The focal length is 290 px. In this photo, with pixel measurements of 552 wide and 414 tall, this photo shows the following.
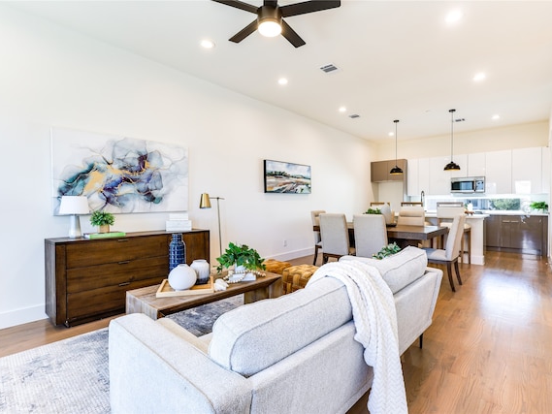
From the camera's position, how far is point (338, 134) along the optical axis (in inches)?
276

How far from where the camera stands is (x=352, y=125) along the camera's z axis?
668cm

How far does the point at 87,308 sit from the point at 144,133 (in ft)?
6.76

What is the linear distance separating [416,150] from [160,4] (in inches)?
285

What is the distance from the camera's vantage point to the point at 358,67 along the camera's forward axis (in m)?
3.79

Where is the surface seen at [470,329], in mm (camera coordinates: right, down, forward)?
(1728, 1080, 2492)

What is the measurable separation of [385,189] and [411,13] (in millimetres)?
6297

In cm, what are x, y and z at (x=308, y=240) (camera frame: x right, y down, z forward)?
(69, 71, 609)

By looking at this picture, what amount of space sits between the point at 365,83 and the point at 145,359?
14.6ft

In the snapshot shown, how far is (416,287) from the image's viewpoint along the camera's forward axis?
1.71 meters

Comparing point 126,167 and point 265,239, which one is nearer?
point 126,167

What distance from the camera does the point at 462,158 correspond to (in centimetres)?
688

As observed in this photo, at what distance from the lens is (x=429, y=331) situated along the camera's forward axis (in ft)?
8.15

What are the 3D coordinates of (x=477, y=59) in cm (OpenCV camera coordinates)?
(250, -183, 348)

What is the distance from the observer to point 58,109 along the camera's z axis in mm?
3062

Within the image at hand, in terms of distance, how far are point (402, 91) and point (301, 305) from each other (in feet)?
15.1

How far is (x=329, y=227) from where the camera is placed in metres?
4.30

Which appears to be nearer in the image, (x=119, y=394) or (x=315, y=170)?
(x=119, y=394)

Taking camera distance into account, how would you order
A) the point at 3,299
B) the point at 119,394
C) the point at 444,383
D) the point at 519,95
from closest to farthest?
1. the point at 119,394
2. the point at 444,383
3. the point at 3,299
4. the point at 519,95

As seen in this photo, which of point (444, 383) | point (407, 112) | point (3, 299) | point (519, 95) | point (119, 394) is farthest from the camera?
point (407, 112)

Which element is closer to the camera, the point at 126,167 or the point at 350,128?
the point at 126,167

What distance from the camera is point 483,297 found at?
327cm

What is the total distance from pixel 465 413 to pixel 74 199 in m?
3.51
